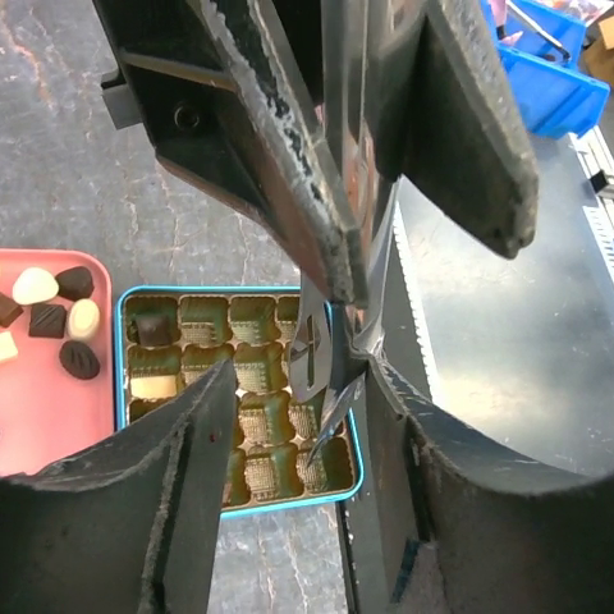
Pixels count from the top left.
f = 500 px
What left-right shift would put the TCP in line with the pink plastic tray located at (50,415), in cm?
Left 19.6 centimeters
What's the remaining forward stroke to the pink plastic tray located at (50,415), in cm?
10.4 centimeters
